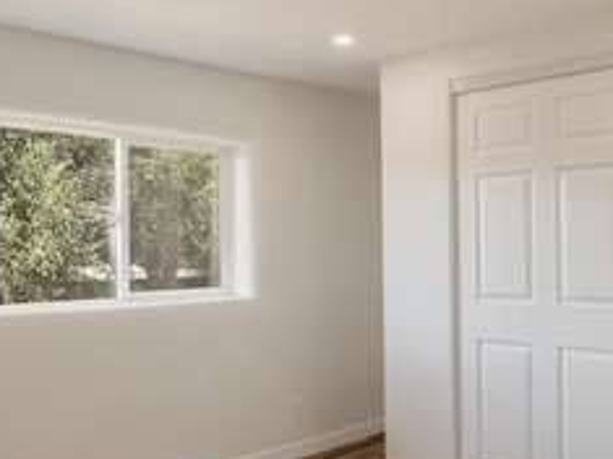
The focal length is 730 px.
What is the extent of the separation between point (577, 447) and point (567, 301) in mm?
682

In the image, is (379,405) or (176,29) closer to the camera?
(176,29)

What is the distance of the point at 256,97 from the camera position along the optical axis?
14.7 feet

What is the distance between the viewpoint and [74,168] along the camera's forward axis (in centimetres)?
379

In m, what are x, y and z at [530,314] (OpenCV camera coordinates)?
(1.09, 0.42, 3.55)

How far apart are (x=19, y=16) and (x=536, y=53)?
2.39 metres

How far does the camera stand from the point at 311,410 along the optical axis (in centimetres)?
473

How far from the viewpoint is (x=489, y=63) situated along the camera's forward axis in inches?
145

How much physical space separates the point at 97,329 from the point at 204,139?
1.28m

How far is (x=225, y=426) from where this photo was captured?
423 cm

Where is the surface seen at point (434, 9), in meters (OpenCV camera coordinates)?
(0.57, -0.97, 3.29)

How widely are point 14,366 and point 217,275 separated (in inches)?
55.5

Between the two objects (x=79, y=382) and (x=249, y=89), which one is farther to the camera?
(x=249, y=89)

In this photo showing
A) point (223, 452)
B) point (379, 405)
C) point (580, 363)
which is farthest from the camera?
point (379, 405)

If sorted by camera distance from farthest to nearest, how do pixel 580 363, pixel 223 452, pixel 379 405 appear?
pixel 379 405 → pixel 223 452 → pixel 580 363

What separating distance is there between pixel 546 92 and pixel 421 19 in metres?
0.69

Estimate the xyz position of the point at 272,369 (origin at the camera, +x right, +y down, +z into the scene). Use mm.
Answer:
(-210, 869, 4504)

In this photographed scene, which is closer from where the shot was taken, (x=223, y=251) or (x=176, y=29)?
(x=176, y=29)

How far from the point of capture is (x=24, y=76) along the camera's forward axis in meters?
3.50

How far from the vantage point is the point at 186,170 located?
4.31 metres

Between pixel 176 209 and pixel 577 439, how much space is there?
8.05 ft

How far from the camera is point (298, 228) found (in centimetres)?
469

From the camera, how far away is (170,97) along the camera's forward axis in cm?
407
